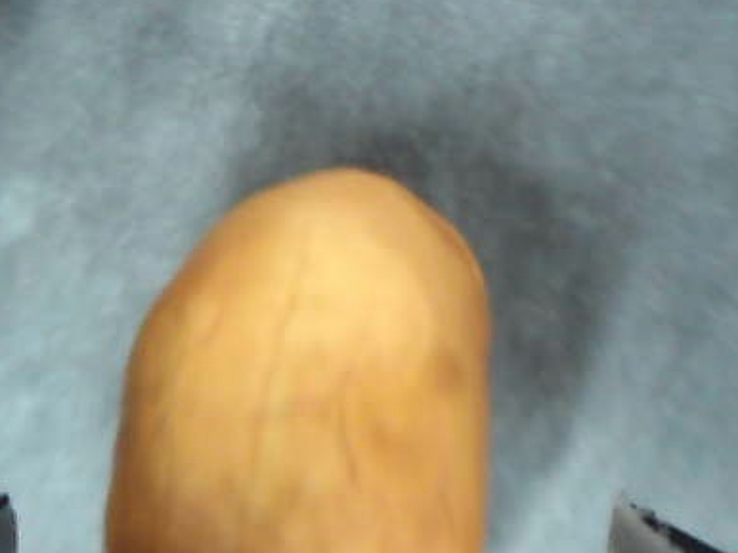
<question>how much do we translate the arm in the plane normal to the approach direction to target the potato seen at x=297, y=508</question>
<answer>0.4 cm to the left, then 1.7 cm up</answer>
